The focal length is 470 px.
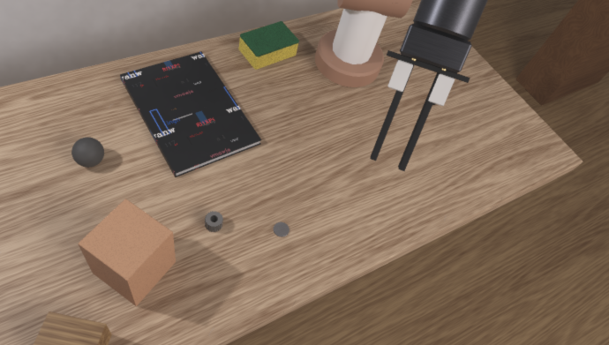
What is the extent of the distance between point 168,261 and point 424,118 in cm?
35.5

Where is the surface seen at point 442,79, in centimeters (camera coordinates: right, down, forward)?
(15.1, -10.2, 52.1)

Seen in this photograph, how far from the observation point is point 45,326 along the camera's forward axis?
49.6cm

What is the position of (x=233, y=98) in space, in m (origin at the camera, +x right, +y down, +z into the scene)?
(-0.118, -0.123, 0.770)

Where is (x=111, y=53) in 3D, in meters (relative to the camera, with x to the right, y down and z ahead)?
(-0.410, -0.253, 0.979)

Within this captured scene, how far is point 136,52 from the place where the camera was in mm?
1011

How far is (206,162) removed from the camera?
0.700m

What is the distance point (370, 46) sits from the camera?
0.809 metres

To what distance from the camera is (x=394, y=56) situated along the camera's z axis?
1.716ft

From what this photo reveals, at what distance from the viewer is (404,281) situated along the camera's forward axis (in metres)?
1.454

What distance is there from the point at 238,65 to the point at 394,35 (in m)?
0.335

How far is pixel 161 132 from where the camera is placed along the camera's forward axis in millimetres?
705

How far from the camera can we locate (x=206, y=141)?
0.712 metres

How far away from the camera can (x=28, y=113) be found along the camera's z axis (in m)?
0.691
